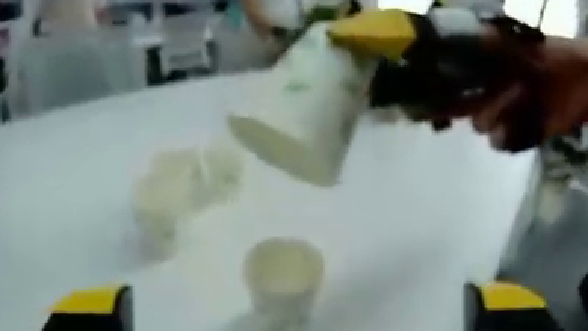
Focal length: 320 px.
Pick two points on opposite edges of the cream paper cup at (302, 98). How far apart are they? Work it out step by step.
Real size ≈ 5.9 cm
Edge pixels: (268, 71), (351, 137)
Apparent size = √((351 - 268)² + (137 - 71)²) = 106 px
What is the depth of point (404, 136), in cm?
80.4
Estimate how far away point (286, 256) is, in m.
0.275
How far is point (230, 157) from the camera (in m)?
0.490
